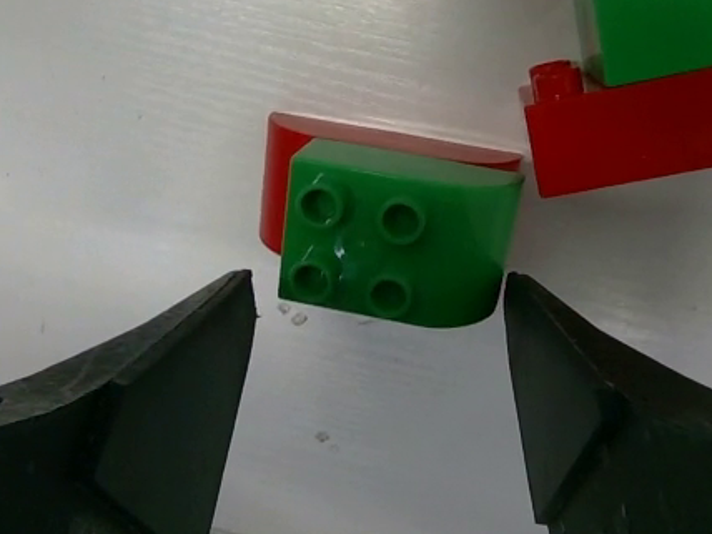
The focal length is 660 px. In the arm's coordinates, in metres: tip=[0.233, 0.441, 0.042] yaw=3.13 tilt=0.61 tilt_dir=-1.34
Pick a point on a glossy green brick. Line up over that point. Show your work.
Glossy green brick: pixel (390, 233)
Going straight down, the gripper lands at: (376, 290)
Gap right in the image ≈ 0.007 m
Gap up in the image ≈ 0.020 m
Image right, in the arm's axes = (cos(yaw), sin(yaw)) = (cos(3.13), sin(3.13)) = (-1.000, 0.012)
Image up, in the arm's axes = (-sin(yaw), cos(yaw)) = (-0.012, -1.000)
Move = gap right · image right + gap up · image up = 0.007 · (-1.000, 0.012) + 0.020 · (-0.012, -1.000) = (-0.007, -0.020) m
Target = tip + move = (0.233, 0.441) + (-0.007, -0.020) = (0.226, 0.421) m
Length of the move = √((-0.007)² + (-0.020)²) = 0.021 m
Lined up already (within 0.02 m)? 0.021 ≥ 0.02, so no
